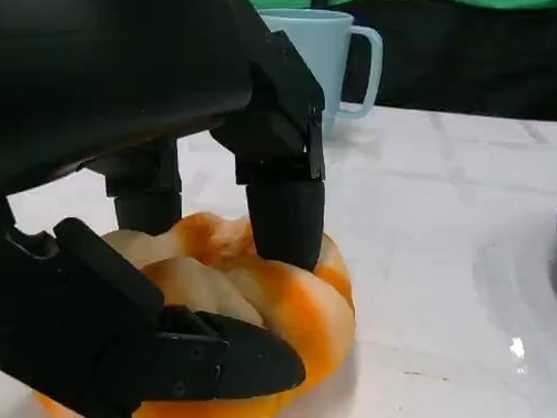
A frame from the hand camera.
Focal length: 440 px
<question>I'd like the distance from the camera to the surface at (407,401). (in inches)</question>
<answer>6.2</answer>
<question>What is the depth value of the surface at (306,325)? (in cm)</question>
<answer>12.5</answer>
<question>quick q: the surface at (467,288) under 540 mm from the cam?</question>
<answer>yes</answer>
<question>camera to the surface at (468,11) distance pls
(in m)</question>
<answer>0.613</answer>
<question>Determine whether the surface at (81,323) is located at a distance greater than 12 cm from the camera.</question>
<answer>no</answer>
